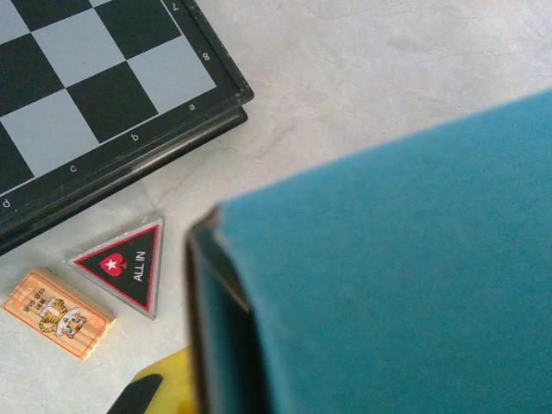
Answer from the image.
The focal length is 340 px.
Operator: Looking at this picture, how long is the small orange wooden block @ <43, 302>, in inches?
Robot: ~2.3 inches
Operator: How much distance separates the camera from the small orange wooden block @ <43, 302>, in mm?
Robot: ~207 millimetres
